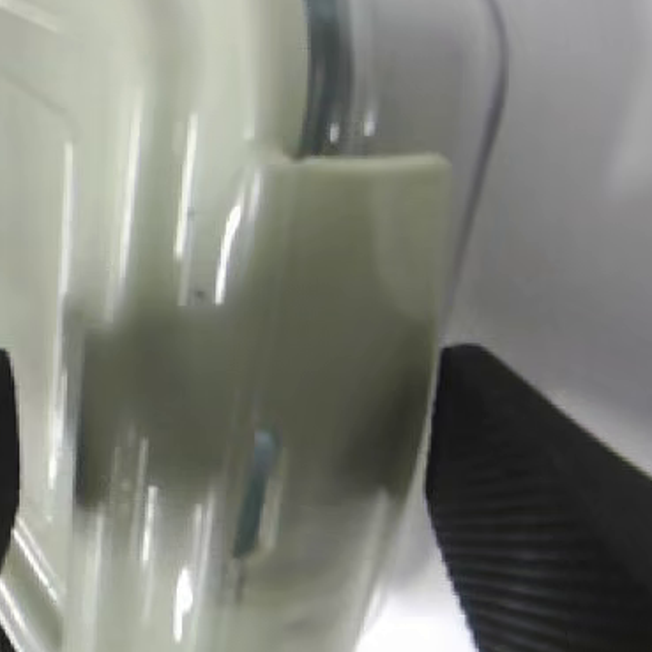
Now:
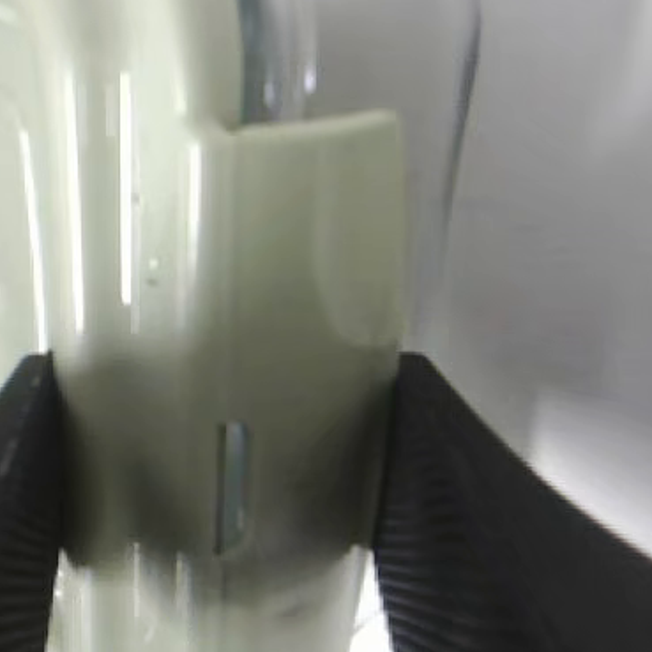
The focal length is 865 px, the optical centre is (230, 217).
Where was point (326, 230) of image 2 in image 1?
moved
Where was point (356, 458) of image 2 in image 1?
on the gripper
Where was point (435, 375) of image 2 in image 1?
on the gripper
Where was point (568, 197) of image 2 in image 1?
out of view
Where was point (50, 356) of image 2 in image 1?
moved
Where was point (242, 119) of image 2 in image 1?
moved
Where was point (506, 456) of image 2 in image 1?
on the gripper
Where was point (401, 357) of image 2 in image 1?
on the gripper
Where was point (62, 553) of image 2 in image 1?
on the gripper
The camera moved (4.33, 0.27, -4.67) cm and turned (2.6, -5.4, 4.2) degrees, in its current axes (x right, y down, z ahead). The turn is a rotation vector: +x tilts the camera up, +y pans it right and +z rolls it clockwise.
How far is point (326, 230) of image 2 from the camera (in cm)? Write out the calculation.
Match in image 1: it moved, so can't triangulate
Depth by eye ≈ 9.4 cm
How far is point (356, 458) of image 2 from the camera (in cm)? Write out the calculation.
Match in image 1: it moves with the camera, so can't triangulate
Depth by eye ≈ 10.3 cm
